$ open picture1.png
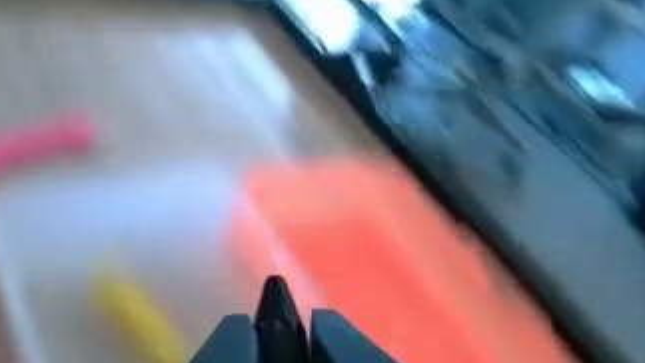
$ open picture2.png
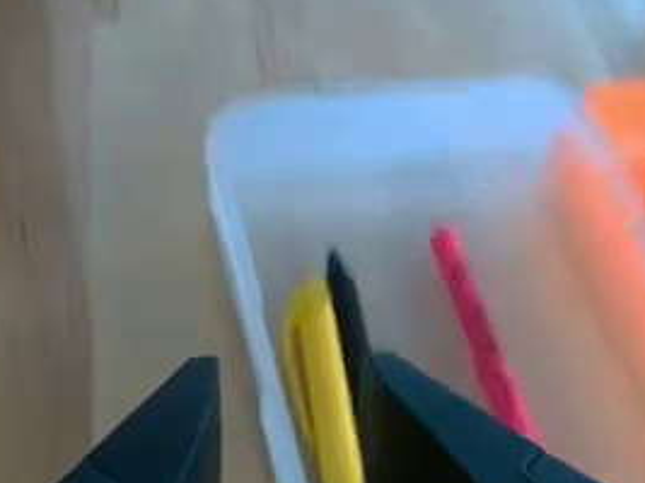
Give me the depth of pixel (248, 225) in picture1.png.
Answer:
0.382 m
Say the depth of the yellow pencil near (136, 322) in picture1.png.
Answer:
0.292 m
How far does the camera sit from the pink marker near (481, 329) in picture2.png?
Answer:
0.251 m
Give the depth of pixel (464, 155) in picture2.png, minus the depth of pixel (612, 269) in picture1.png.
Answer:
-2.032 m
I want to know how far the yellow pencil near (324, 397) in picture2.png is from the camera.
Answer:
0.222 m
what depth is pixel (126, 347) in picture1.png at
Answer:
0.281 m
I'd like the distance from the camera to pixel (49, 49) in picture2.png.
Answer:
0.275 m
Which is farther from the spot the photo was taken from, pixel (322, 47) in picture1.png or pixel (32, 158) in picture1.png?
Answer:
pixel (322, 47) in picture1.png
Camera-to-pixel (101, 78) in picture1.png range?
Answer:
0.443 m
